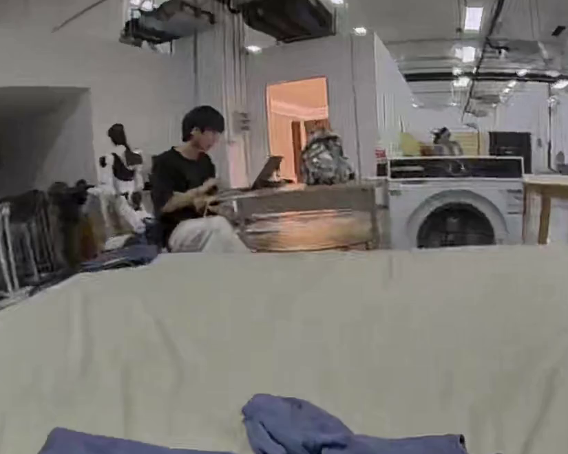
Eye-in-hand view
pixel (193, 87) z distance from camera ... 6.7 m.
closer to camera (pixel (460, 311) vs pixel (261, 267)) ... Pixel (460, 311).
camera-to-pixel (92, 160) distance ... 5.1 m.
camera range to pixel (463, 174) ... 1.5 m.
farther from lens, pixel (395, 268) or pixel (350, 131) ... Pixel (350, 131).
